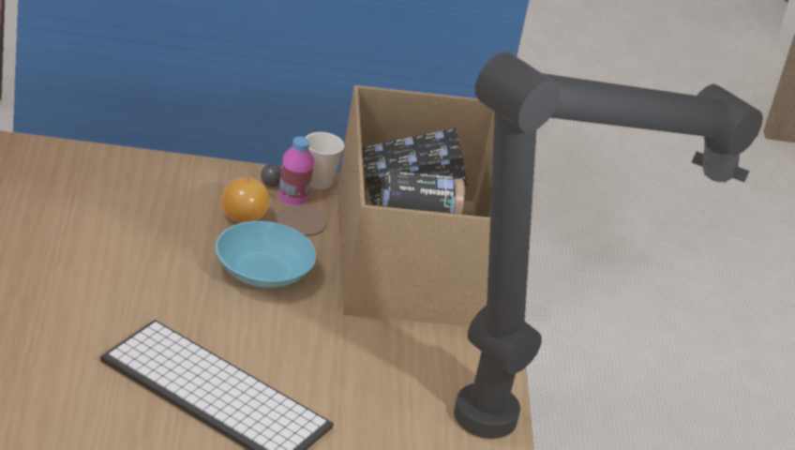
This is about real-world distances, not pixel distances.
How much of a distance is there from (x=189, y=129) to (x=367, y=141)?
0.569m

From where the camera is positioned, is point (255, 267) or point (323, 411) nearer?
point (323, 411)

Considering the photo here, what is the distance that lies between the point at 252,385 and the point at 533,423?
1.212 meters

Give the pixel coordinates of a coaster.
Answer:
(302, 219)

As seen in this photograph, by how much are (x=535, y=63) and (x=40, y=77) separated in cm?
195.2

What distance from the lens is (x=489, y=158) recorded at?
3188 millimetres

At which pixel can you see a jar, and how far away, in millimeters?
(422, 192), 2956 millimeters

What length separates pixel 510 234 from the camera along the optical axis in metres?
2.536

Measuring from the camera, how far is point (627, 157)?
4.824 m

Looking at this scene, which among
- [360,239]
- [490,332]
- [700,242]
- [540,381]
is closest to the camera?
[490,332]

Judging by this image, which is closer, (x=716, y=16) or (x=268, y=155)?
(x=268, y=155)

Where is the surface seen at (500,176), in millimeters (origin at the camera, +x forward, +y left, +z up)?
(2472, -142, 67)

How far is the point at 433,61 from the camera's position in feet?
11.694

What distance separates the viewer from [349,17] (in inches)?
138.08

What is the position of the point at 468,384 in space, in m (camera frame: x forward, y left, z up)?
(2.825, -0.112, -0.253)

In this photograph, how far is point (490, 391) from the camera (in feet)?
9.013

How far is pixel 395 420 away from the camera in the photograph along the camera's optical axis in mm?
2779

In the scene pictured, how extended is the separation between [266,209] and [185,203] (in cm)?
15.2

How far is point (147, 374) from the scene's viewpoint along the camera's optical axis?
2755mm
